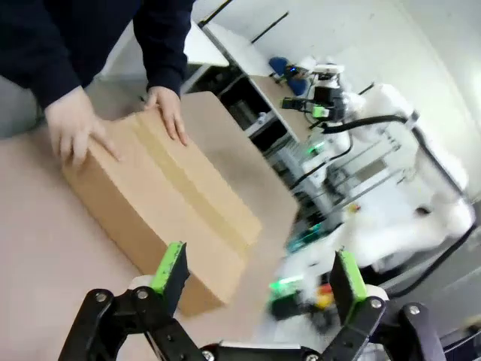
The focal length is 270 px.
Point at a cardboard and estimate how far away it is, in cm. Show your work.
Location: (152, 199)
Endpoints: (122, 156), (236, 285)
Apparent size = √((236 − 122)² + (285 − 156)²) = 172 px
True size ≈ 28.8 cm
Depth = focal length × true size / apparent size = 270 × 28.8 / 172 = 45.2 cm
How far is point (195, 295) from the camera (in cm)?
42.6
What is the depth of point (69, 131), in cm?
34.3
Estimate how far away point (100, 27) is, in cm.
42.8
